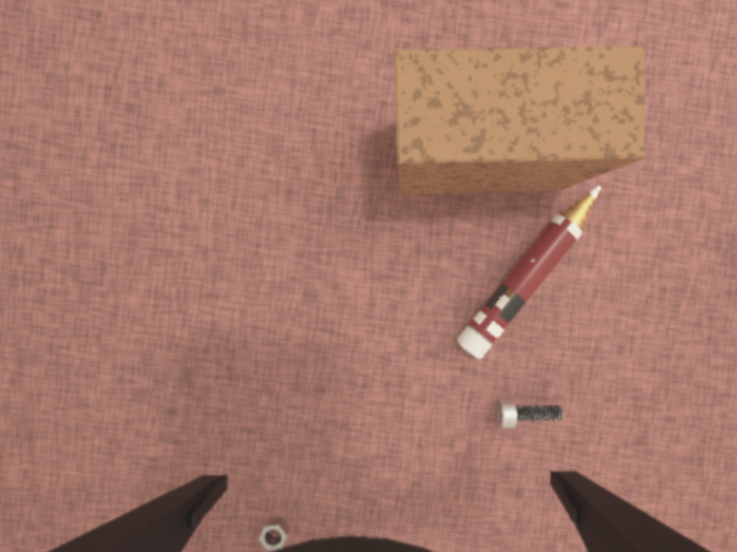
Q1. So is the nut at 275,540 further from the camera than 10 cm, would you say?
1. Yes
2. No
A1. 1. Yes

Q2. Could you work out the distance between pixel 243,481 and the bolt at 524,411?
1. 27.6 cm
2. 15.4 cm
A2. 2. 15.4 cm

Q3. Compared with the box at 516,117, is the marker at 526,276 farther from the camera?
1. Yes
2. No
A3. 1. Yes

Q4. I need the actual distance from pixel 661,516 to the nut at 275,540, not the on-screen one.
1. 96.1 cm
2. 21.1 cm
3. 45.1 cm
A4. 2. 21.1 cm

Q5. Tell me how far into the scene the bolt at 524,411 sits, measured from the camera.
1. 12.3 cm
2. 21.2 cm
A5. 2. 21.2 cm

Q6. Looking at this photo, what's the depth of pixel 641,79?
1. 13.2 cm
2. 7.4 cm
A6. 1. 13.2 cm

